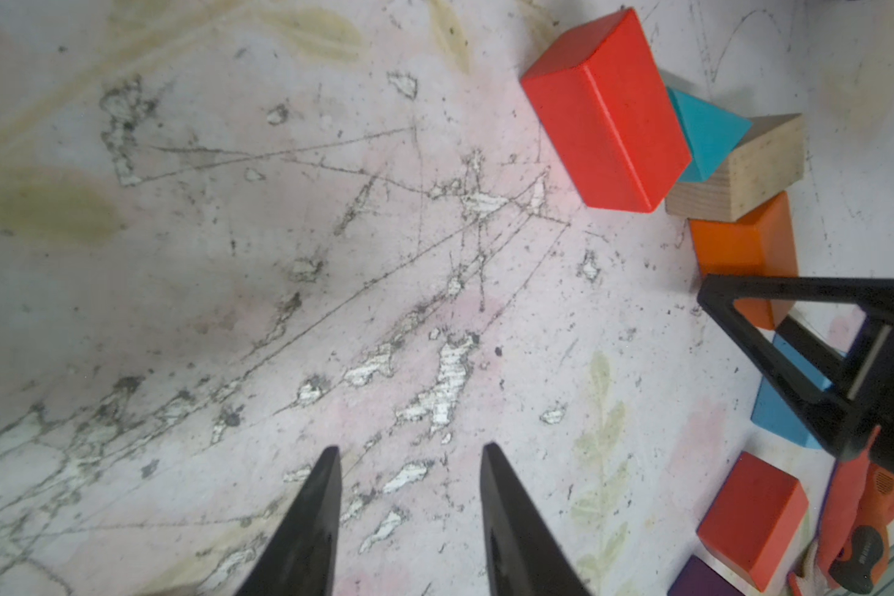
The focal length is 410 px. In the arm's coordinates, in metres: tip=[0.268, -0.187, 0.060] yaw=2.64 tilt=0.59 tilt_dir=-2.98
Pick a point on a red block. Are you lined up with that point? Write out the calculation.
Red block: at (593, 86)
Going straight down, the gripper lands at: (348, 385)
Error right in the picture ≈ 0.070 m
Error up in the picture ≈ 0.090 m
Picture right, in the arm's axes = (cos(yaw), sin(yaw)) = (cos(2.64), sin(2.64)) = (-0.877, 0.481)
Picture up, in the arm's axes = (-sin(yaw), cos(yaw)) = (-0.481, -0.877)
Move = error right * picture right + error up * picture up = 0.070 * (-0.877, 0.481) + 0.090 * (-0.481, -0.877) = (-0.105, -0.045) m
New position = tip + move = (0.268, -0.187) + (-0.105, -0.045) = (0.163, -0.232) m
Distance to move = sqrt((-0.105)^2 + (-0.045)^2) = 0.114 m
Lined up (within 0.02 m)? 0.114 >= 0.02, so no
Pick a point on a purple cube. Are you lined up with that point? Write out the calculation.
Purple cube: at (704, 584)
Going straight down, the gripper lands at: (348, 385)
Error right in the picture ≈ 0.211 m
Error up in the picture ≈ -0.159 m
Picture right, in the arm's axes = (cos(yaw), sin(yaw)) = (cos(2.64), sin(2.64)) = (-0.877, 0.481)
Picture up, in the arm's axes = (-sin(yaw), cos(yaw)) = (-0.481, -0.877)
Move = error right * picture right + error up * picture up = 0.211 * (-0.877, 0.481) + (-0.159) * (-0.481, -0.877) = (-0.109, 0.241) m
New position = tip + move = (0.268, -0.187) + (-0.109, 0.241) = (0.159, 0.054) m
Distance to move = sqrt((-0.109)^2 + 0.241^2) = 0.265 m
Lined up (within 0.02 m)? 0.265 >= 0.02, so no
